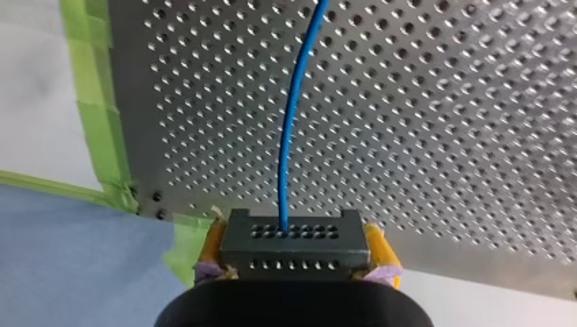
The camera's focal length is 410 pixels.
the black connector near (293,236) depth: 12cm.
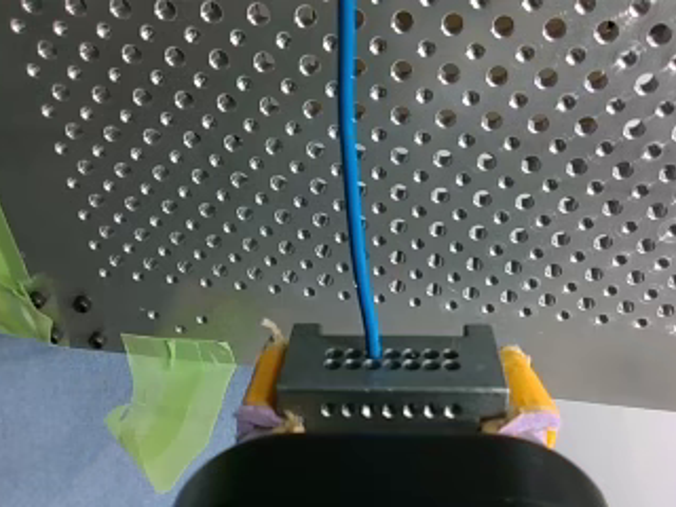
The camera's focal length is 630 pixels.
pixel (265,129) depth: 30cm.
